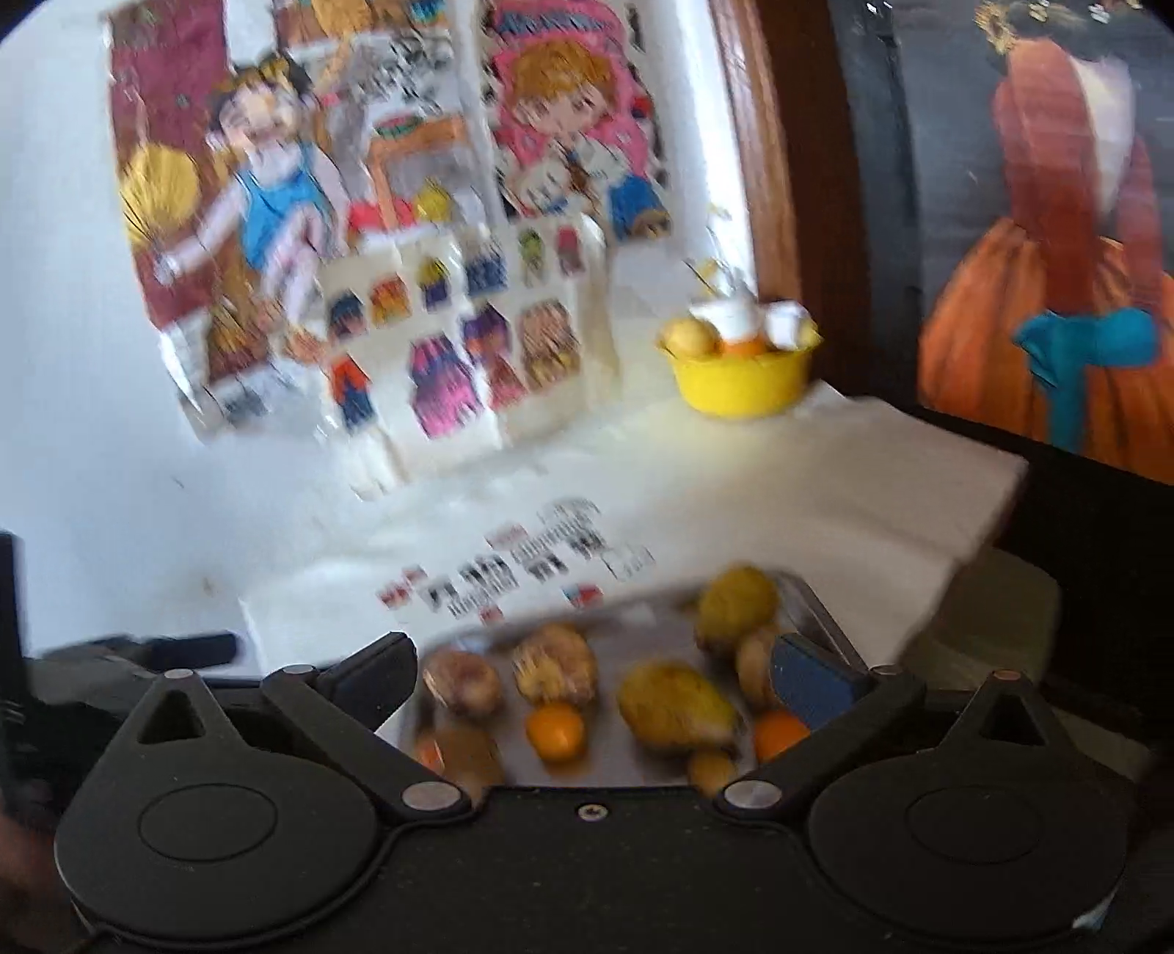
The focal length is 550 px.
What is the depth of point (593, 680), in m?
0.338
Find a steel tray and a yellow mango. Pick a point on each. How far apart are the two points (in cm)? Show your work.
Steel tray: pixel (830, 624), depth ≈ 34.8 cm
Yellow mango: pixel (738, 606), depth ≈ 34.4 cm
Difference in the image plane ≈ 7.1 cm
Depth difference = 34.8 - 34.4 = 0.4 cm
Straight-line distance = √(difference in the image plane² + depth difference²) = √(7.1² + 0.4²) = 7.1 cm
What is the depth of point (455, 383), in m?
0.591
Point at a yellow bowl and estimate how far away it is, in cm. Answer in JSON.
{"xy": [742, 375], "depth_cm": 61.3}
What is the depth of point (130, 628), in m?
0.444
